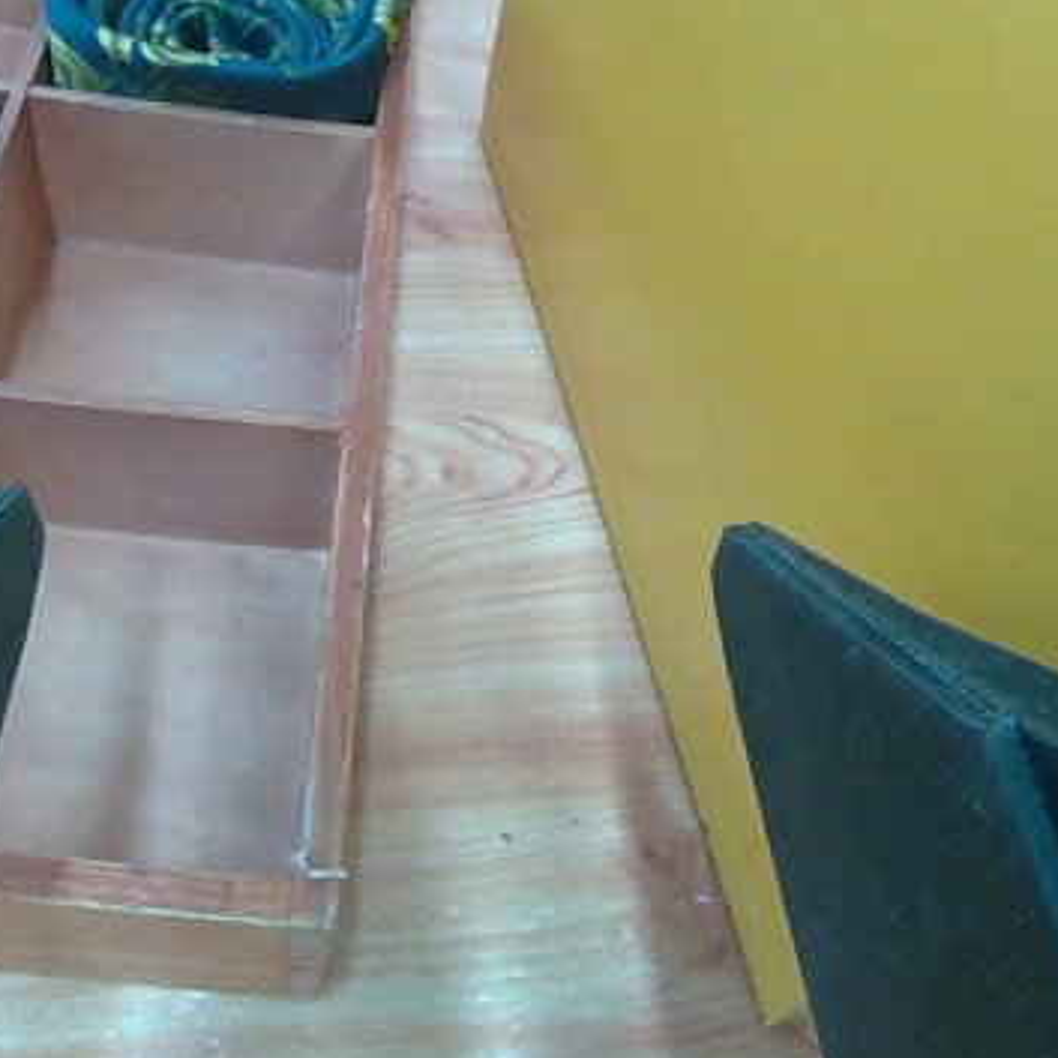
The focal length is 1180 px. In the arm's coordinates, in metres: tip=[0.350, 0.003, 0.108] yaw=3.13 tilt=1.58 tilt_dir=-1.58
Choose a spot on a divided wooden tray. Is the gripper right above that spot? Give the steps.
Divided wooden tray: pixel (346, 526)
Going straight down, the gripper lands at: (354, 707)
Gap right in the picture ≈ -0.003 m
Gap up in the picture ≈ 0.034 m
Picture right, in the arm's axes = (cos(yaw), sin(yaw)) = (cos(3.13), sin(3.13)) = (-1.000, 0.012)
Picture up, in the arm's axes = (-sin(yaw), cos(yaw)) = (-0.012, -1.000)
Move = gap right × picture right + gap up × picture up = -0.003 × (-1.000, 0.012) + 0.034 × (-0.012, -1.000) = (0.003, -0.034) m
Goal = tip + move = (0.350, 0.003) + (0.003, -0.034) = (0.353, -0.031) m
Distance to move = √(0.003² + (-0.034)²) = 0.034 m
Lined up (within 0.02 m)? 0.034 ≥ 0.02, so no
